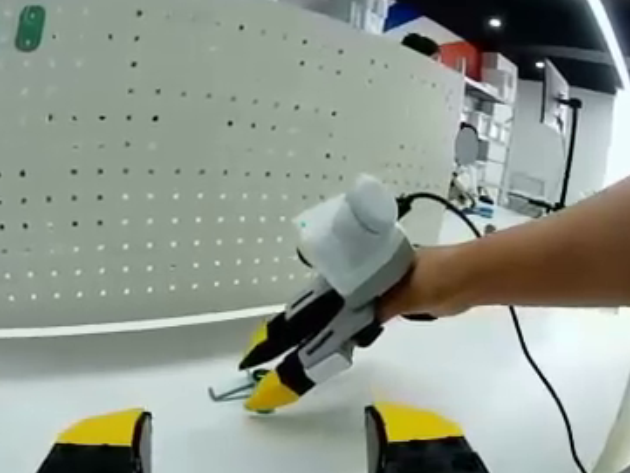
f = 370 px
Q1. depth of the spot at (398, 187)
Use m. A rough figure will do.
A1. The camera is 0.53 metres from the spot at (398, 187).

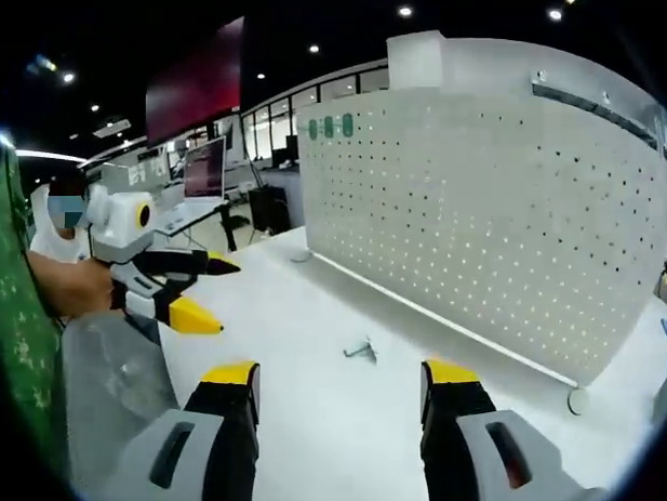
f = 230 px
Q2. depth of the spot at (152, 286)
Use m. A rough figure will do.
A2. The camera is 0.16 metres from the spot at (152, 286).

